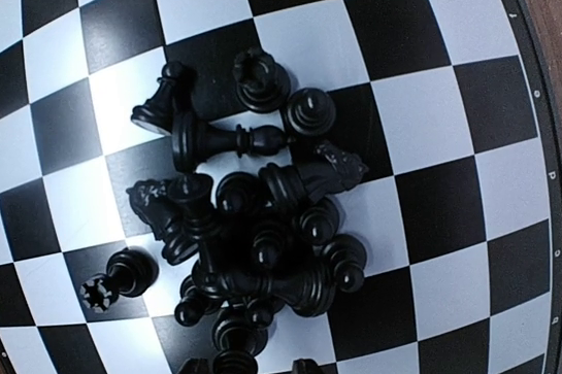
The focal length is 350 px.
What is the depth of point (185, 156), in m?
0.10
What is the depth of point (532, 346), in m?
0.10
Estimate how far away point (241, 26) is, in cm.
11.0
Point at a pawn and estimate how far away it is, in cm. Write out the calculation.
Pixel: (311, 112)
Edges: (285, 112), (335, 112)
Apparent size = 335 - 285 = 50 px
Physical size: about 1.5 cm
Depth = focal length * physical size / apparent size = 350 * 1.5 / 50 = 10.5 cm
